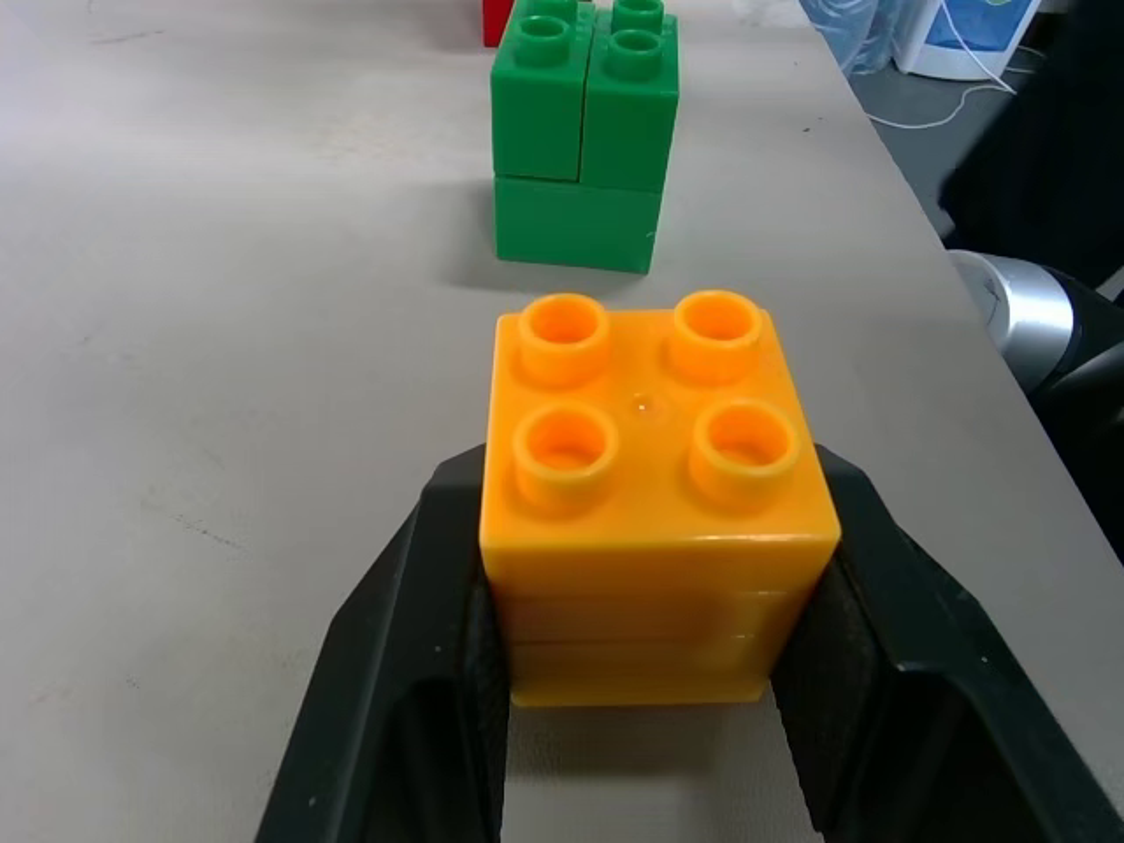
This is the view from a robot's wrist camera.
Would you mind estimating how wide the yellow-orange plastic studded cube seen at (x=661, y=527) is, in mm? Digits only.
=> 32
Taking depth into account, what's the distance between the yellow-orange plastic studded cube seen at (x=661, y=527) and the green cube seen at (x=634, y=62), in mm? Digits only.
=> 88
What's the camera depth reading for the green cube seen at (x=634, y=62), in mm? Digits only.
=> 115
